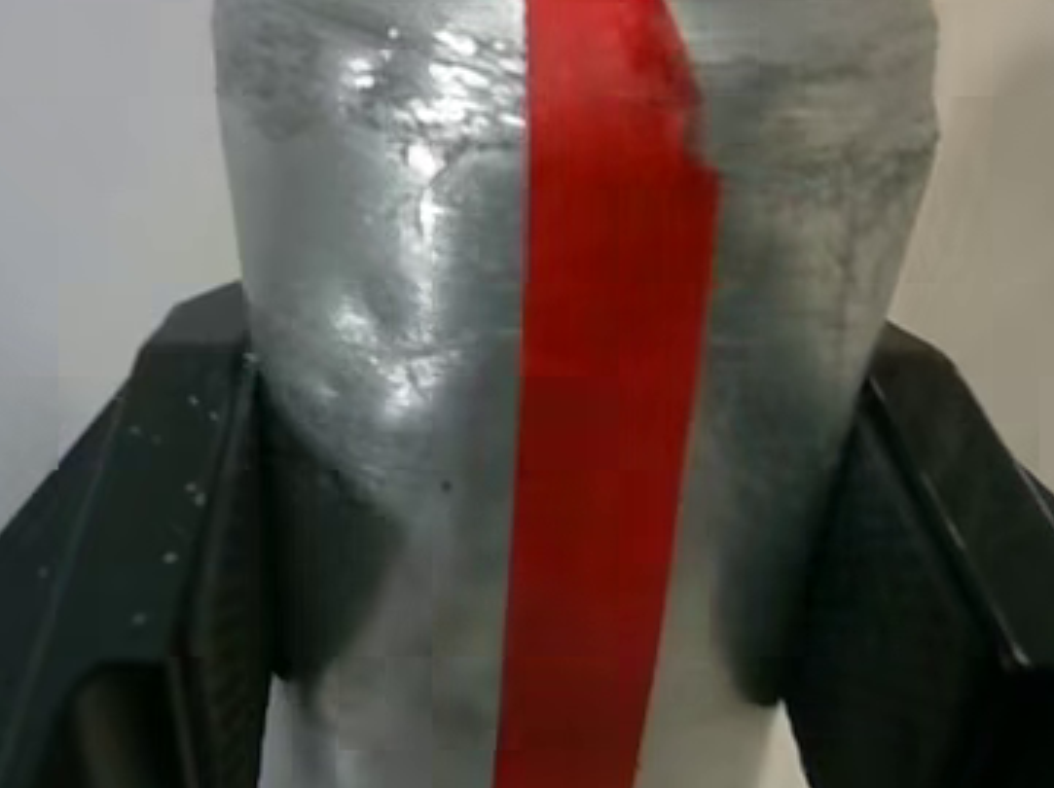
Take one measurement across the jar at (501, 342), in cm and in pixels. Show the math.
Actual span ≈ 3.6 cm
Endpoints: (253, 324), (861, 369)
Span in the image = sqrt((861 - 253)^2 + (369 - 324)^2) = 610 px
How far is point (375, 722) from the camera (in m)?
0.075
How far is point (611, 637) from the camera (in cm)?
6.9
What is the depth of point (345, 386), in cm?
6.6
